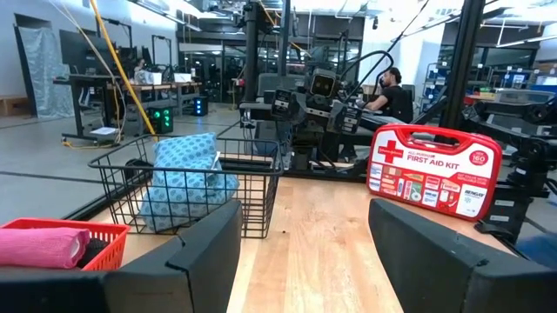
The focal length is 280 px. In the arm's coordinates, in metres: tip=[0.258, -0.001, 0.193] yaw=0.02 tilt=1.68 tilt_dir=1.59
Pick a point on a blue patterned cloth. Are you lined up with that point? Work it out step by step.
Blue patterned cloth: pixel (188, 194)
Going straight down, the gripper lands: below the picture
Error right in the picture ~ -0.145 m
Error up in the picture ~ 0.307 m
Picture right, in the arm's axes = (cos(yaw), sin(yaw)) = (cos(0.02), sin(0.02)) = (1.000, 0.020)
Picture up, in the arm's axes = (-sin(yaw), cos(yaw)) = (-0.020, 1.000)
Move = error right * picture right + error up * picture up = -0.145 * (1.000, 0.020) + 0.307 * (-0.020, 1.000) = (-0.151, 0.304) m
Goal = tip + move = (0.258, -0.001) + (-0.151, 0.304) = (0.107, 0.303) m
Length of the move = sqrt((-0.151)**2 + 0.304**2) = 0.339 m
Lined up (within 0.02 m)? 0.339 >= 0.02, so no
